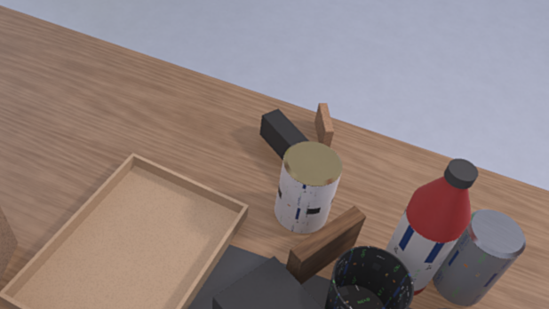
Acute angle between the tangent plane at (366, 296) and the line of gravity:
90 deg
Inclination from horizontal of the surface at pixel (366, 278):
86 deg
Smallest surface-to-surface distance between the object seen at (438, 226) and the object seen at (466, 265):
5 millimeters
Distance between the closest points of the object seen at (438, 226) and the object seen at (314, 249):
38 millimeters
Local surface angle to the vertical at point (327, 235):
89 deg
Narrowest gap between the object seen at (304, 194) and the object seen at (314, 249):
26 millimeters
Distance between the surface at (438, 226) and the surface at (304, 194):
163 millimeters
